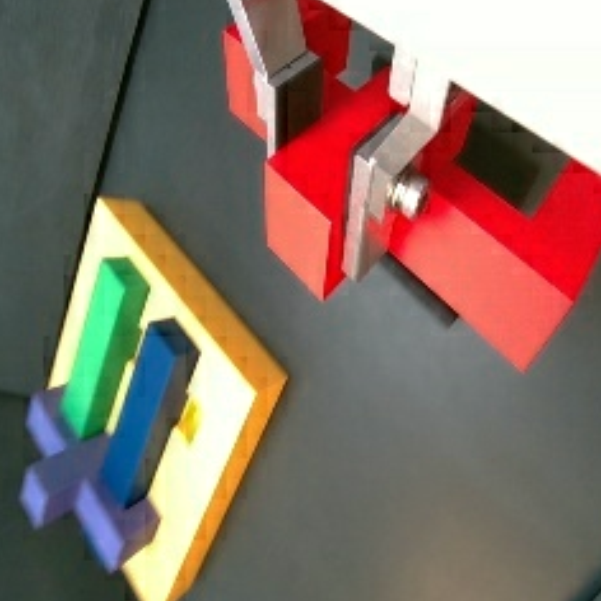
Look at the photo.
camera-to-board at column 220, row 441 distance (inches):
13
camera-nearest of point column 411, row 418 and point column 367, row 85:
point column 367, row 85
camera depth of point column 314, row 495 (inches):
14
